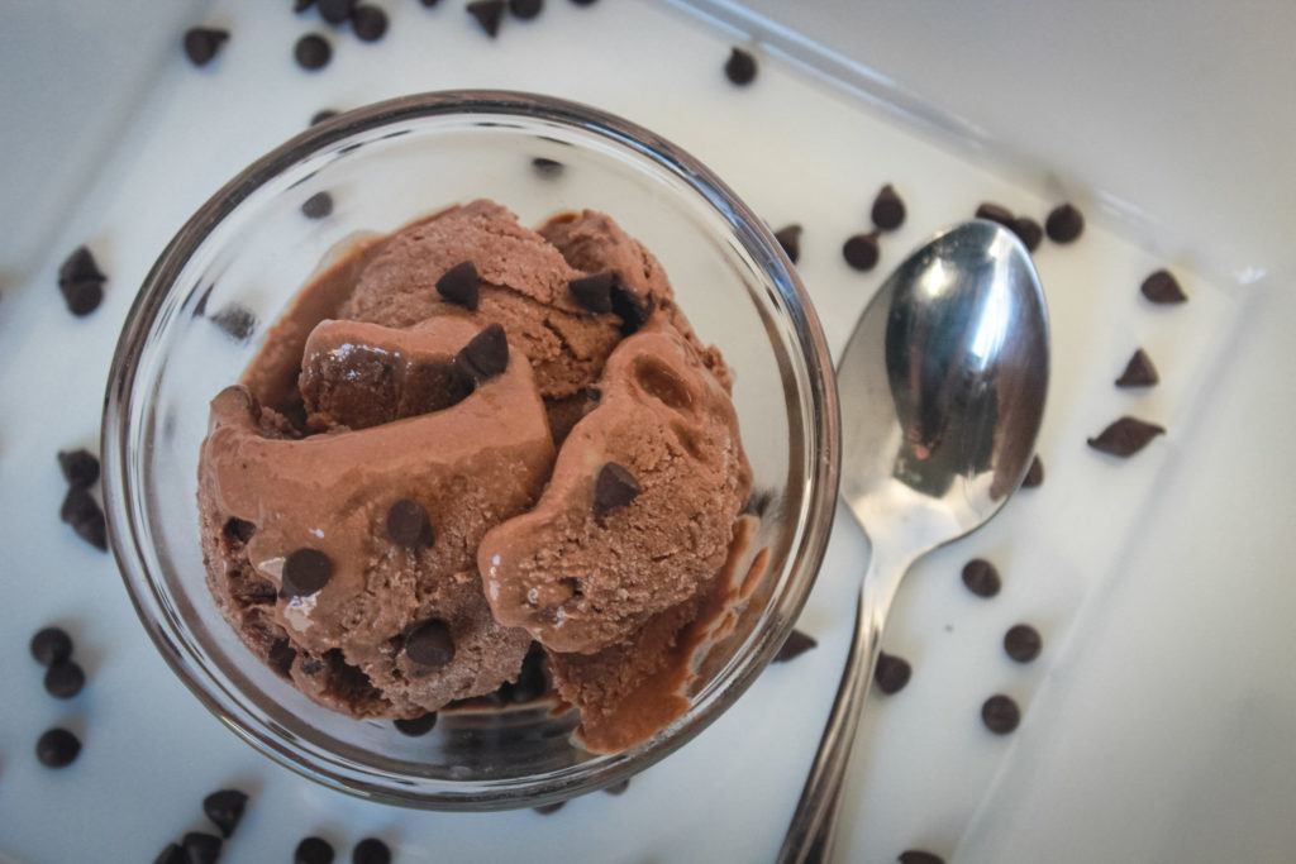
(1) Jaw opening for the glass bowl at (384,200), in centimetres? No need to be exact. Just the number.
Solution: 12
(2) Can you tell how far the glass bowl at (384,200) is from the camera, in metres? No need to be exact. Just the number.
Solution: 0.20
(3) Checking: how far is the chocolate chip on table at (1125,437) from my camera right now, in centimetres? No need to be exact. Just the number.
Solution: 21
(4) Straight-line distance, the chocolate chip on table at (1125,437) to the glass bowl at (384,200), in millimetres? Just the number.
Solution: 134
